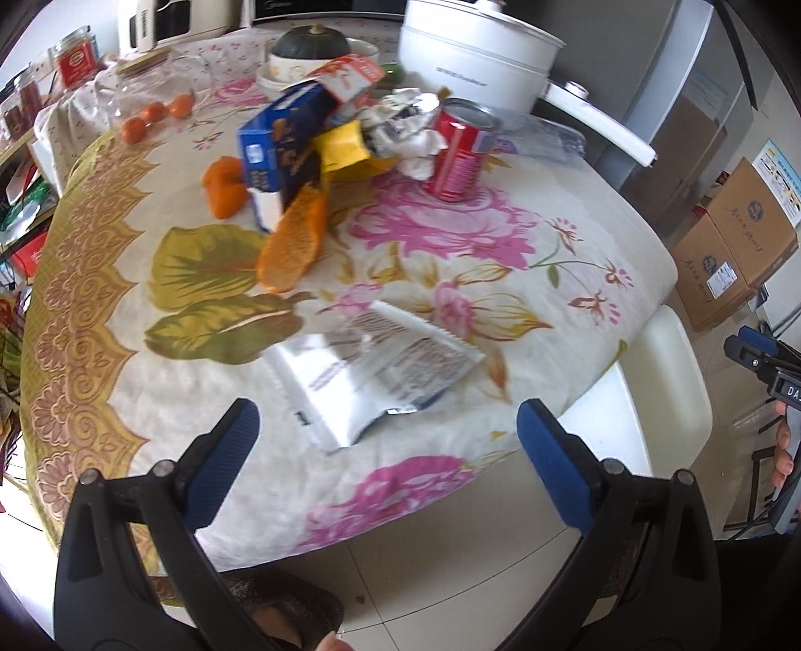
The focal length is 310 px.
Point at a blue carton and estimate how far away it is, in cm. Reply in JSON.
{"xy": [282, 161], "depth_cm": 16.8}
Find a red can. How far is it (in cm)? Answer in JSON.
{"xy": [468, 127], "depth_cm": 18.7}
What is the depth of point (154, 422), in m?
0.14
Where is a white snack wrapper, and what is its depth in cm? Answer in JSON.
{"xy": [388, 360], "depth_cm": 15.0}
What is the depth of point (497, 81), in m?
0.28
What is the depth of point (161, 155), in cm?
25.9
